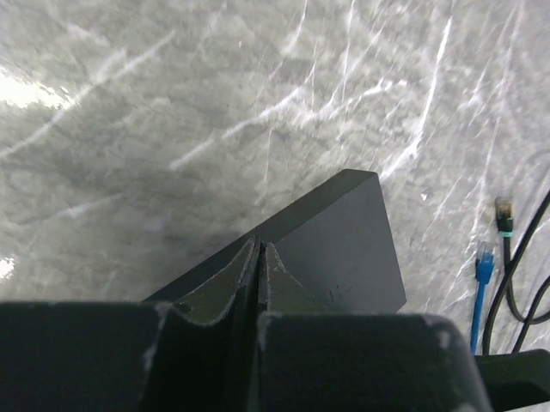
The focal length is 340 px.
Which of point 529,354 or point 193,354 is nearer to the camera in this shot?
point 193,354

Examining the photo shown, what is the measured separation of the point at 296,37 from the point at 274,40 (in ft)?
0.047

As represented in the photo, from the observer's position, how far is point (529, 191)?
14.48 inches

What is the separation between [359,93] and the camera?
0.204 m

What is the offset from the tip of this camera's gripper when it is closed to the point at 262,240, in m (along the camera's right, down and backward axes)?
(0.000, -0.002, -0.014)

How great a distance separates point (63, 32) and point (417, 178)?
0.229 metres

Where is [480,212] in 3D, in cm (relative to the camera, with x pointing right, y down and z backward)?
(19.5, 0.4, -31.5)

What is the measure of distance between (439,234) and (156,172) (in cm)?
23.7

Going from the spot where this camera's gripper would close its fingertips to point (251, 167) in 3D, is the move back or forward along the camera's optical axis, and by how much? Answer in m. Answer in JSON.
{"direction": "forward", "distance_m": 0.023}

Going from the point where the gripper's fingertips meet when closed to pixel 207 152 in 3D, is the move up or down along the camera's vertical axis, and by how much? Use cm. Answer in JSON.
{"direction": "up", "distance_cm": 4.4}

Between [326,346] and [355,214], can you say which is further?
[355,214]

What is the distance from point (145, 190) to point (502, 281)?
0.376 metres

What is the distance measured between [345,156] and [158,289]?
0.429 feet

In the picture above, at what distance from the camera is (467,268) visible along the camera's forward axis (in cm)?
31.9

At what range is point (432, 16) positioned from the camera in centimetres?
22.8

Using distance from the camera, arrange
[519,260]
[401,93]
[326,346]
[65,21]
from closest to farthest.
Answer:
[326,346] < [65,21] < [401,93] < [519,260]

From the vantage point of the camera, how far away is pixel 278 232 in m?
0.165

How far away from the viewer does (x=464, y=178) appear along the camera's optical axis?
287 millimetres

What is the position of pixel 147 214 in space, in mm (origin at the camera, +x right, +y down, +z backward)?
(-56, 3, -148)

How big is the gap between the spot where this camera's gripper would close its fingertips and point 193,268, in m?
0.038

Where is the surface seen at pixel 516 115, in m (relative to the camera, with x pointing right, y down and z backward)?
(0.232, -0.089, -0.319)

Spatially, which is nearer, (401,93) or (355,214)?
(355,214)

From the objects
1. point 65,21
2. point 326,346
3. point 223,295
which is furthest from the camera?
point 65,21

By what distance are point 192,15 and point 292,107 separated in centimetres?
6.5

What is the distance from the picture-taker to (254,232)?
0.175m

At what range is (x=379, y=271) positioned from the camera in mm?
205

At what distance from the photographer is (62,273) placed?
0.439 feet
